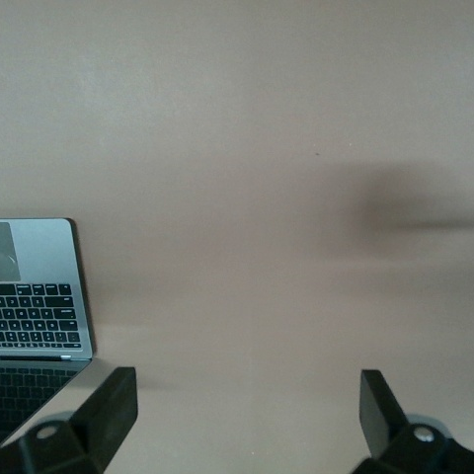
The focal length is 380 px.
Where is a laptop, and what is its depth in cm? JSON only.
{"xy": [25, 338], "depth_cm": 55.4}
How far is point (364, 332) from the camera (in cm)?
53.3
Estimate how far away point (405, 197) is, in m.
0.484
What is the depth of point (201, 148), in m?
0.481
